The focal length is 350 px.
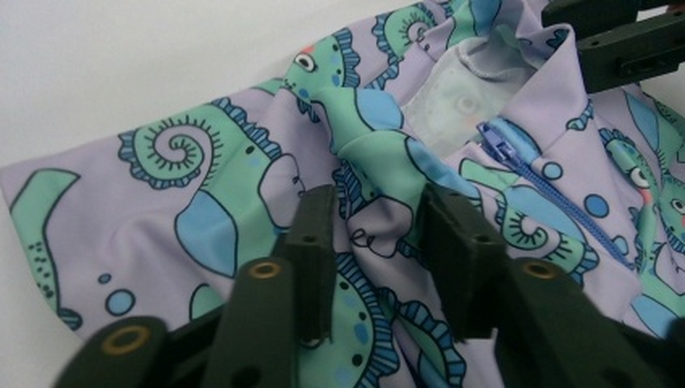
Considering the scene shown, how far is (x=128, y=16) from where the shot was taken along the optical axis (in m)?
0.143

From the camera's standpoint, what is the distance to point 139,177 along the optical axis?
0.093 meters

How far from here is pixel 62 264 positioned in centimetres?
7.7

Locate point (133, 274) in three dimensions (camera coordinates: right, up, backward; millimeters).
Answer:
(-48, -19, -81)

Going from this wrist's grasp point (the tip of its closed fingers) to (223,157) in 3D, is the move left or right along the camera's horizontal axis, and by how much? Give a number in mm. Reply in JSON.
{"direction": "left", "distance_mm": 45}

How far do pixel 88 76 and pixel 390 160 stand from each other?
0.380ft

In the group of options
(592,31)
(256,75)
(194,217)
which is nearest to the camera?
(194,217)

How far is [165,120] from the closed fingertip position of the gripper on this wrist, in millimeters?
78

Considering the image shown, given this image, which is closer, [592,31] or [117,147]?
[117,147]

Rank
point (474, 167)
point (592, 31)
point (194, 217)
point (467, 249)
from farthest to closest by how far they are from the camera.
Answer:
point (592, 31) > point (474, 167) > point (194, 217) > point (467, 249)

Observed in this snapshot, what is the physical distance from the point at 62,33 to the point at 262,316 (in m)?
0.143

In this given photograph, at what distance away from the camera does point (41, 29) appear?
0.131 m

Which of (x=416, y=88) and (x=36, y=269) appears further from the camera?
(x=416, y=88)

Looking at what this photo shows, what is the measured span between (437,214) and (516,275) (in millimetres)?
25

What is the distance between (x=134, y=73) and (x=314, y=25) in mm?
83

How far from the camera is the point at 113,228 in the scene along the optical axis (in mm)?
84

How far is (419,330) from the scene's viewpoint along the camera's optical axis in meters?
0.091

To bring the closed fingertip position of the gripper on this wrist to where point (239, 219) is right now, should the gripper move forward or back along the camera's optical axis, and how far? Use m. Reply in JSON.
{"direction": "back", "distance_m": 0.019}

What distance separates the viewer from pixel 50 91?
122 millimetres

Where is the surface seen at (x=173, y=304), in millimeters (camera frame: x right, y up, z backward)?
(-40, -26, -83)

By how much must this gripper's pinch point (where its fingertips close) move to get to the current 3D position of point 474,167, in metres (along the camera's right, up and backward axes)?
(0.033, 0.015, -0.002)

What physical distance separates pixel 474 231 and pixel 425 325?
0.032 metres

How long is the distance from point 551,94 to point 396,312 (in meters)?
0.103

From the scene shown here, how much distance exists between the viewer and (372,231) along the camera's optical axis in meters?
0.097

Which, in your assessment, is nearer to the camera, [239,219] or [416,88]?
[239,219]

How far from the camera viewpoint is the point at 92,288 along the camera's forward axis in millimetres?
77

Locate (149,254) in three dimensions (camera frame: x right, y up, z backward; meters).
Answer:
(-0.046, -0.015, -0.084)
